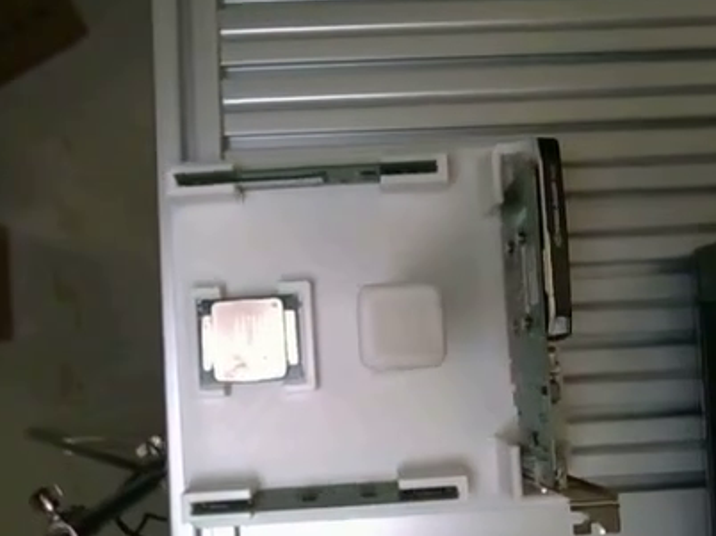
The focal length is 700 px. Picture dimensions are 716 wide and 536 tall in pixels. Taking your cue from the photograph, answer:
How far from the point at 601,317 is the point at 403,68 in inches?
7.05

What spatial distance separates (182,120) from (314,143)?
2.96 inches

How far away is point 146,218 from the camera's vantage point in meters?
1.261

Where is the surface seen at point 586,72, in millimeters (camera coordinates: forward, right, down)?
(400, 130, -111)

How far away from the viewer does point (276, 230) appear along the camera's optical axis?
0.385 meters

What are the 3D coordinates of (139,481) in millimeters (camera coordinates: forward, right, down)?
(743, -233, 229)

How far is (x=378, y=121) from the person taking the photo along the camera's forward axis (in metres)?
0.400

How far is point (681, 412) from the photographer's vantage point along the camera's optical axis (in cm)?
37.9

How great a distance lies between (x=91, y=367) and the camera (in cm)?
123.9

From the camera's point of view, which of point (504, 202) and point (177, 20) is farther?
point (177, 20)

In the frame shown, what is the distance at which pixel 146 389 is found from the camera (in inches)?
48.31

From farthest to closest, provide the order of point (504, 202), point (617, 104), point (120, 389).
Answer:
point (120, 389), point (617, 104), point (504, 202)

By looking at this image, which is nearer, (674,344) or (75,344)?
(674,344)

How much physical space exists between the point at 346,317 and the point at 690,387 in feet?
0.642

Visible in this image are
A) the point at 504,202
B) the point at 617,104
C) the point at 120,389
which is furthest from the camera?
the point at 120,389

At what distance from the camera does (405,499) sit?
0.347 m

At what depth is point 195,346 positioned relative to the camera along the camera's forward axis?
372 millimetres

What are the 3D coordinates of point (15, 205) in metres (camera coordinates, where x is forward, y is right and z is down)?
(1.283, -0.614, -0.110)

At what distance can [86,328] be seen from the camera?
124.8cm

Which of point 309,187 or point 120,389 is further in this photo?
point 120,389

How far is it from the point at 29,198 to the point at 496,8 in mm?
1102

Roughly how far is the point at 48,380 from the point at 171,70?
0.996 metres

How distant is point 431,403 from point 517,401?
4.7 cm
